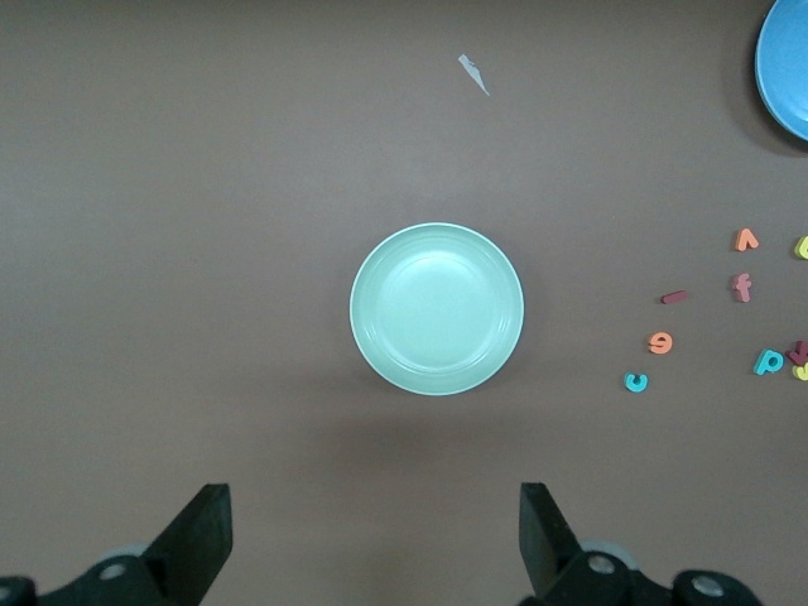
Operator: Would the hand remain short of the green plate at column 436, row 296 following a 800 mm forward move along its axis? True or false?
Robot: False.
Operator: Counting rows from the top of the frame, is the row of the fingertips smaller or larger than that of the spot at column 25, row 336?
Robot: Larger.
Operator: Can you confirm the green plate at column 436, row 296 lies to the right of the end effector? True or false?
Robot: True.
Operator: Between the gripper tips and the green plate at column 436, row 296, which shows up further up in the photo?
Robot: The green plate at column 436, row 296.
